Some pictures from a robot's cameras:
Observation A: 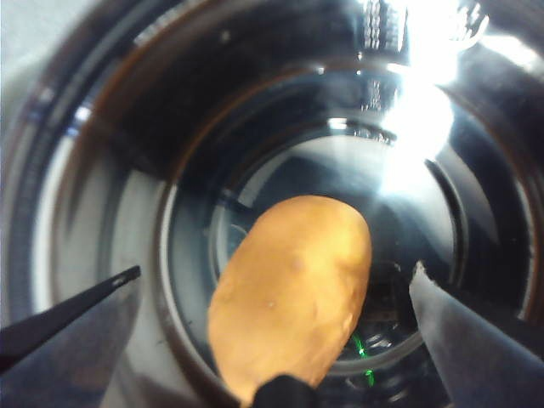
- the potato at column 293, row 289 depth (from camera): 138 millimetres.
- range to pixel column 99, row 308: 101 millimetres.
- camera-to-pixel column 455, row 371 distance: 106 millimetres.
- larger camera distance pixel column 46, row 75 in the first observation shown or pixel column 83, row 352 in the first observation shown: Pixel column 46, row 75 in the first observation shown.
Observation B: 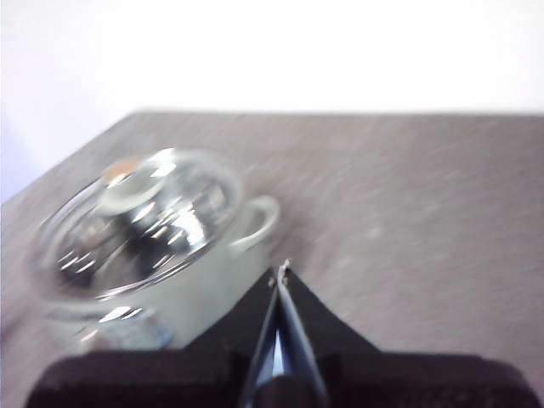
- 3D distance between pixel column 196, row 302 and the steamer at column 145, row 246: 173 millimetres.
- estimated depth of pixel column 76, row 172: 844 millimetres.
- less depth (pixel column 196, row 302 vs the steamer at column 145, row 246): Pixel column 196, row 302.
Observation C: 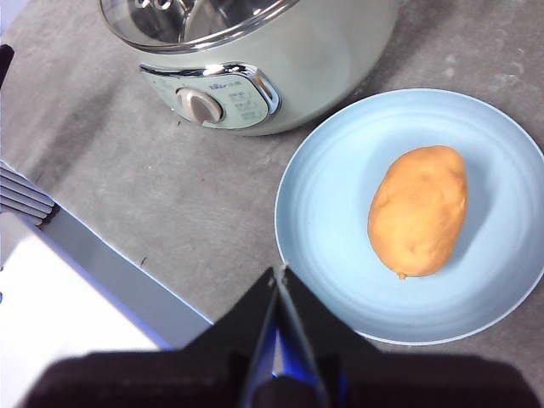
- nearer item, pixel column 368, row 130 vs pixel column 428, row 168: Pixel column 428, row 168.
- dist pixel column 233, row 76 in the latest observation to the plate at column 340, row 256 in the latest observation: 162 millimetres.
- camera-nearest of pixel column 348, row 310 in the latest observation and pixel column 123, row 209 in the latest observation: Pixel column 348, row 310 in the latest observation.
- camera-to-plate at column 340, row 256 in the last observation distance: 311 millimetres.
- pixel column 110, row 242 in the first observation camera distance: 176 millimetres.
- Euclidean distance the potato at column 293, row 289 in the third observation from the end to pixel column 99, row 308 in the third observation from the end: 64 millimetres.
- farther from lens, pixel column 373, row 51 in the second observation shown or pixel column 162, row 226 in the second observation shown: Pixel column 373, row 51 in the second observation shown.
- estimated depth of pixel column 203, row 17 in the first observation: 159 millimetres.
